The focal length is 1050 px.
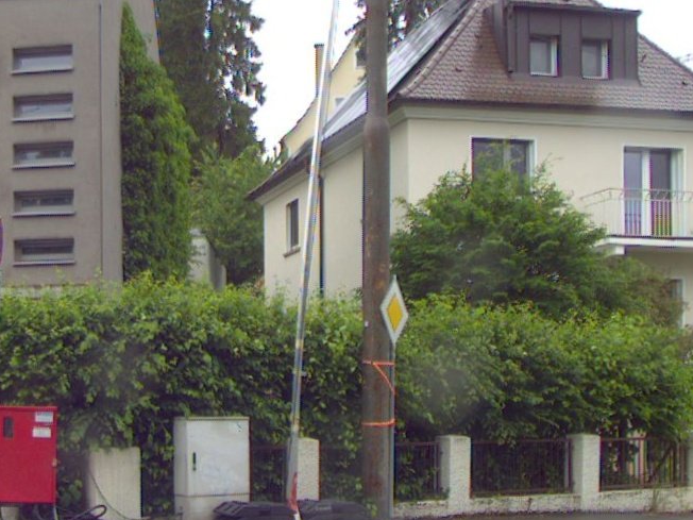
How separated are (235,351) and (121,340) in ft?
4.42

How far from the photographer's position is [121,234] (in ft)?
67.8

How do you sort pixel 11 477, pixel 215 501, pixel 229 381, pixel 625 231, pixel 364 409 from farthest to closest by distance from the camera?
pixel 625 231
pixel 364 409
pixel 229 381
pixel 215 501
pixel 11 477

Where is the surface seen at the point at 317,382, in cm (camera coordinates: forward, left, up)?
(1276, 35, -140)

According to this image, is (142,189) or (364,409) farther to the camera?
(142,189)

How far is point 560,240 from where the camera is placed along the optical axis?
2005 cm

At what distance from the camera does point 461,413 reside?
1447cm

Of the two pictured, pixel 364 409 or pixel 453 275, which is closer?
pixel 364 409

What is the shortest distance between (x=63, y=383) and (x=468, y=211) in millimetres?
10211

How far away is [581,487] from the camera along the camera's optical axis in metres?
15.4

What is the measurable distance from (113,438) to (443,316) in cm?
525

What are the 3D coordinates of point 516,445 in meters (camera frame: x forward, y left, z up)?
(15.59, -2.36, -2.55)

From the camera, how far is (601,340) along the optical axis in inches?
621

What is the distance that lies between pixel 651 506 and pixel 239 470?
7.08 m

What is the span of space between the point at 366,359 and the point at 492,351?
2.39 metres

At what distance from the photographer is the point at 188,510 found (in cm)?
1102

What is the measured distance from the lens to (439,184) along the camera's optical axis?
68.1 feet

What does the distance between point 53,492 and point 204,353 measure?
88.7 inches

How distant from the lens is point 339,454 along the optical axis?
538 inches

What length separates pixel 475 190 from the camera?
21.0 meters

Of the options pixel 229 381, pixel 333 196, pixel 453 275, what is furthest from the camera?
pixel 333 196

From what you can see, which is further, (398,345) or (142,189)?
(142,189)

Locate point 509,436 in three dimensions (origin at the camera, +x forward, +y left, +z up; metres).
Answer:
(15.28, -2.24, -2.40)
